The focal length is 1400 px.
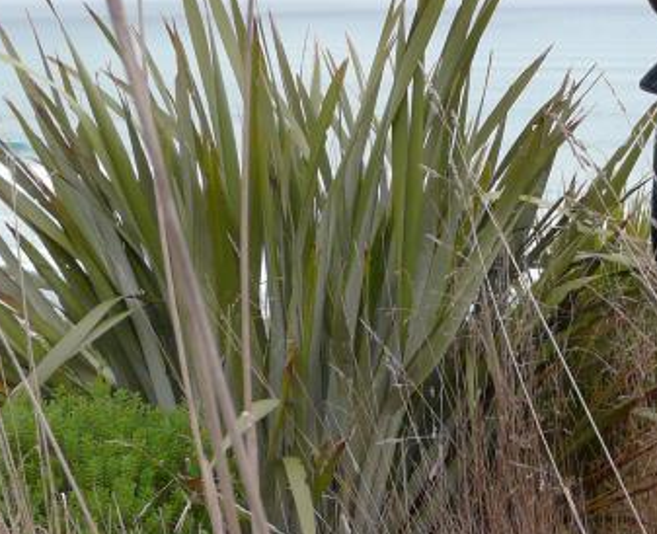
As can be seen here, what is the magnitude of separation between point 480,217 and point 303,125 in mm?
725

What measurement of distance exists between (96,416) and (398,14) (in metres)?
1.58

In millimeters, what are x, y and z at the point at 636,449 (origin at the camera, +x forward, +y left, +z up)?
(4345, -966, -571)

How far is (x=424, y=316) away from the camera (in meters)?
4.02

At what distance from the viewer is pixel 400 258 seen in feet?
13.5

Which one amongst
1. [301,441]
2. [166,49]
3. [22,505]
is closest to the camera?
[22,505]

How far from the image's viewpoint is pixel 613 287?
14.3 ft

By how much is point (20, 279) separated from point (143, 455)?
546 millimetres

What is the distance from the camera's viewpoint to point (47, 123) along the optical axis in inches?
171

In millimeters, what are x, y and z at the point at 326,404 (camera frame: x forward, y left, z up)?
(3973, 6, -390)

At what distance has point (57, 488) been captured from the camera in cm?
362

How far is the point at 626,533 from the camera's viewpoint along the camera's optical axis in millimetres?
4342

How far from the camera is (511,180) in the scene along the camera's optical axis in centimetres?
431

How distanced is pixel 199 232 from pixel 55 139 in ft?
1.97

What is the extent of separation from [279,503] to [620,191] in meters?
1.58

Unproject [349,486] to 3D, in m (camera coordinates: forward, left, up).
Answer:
(3.69, -0.06, -0.58)

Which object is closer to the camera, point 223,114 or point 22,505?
point 22,505

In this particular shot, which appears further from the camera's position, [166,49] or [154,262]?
[166,49]

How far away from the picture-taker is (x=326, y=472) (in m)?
3.60

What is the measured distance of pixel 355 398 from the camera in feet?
12.9

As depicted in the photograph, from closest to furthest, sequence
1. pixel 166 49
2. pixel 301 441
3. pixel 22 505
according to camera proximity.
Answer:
1. pixel 22 505
2. pixel 301 441
3. pixel 166 49

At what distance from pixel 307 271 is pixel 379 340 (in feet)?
1.40

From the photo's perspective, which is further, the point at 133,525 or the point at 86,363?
the point at 86,363
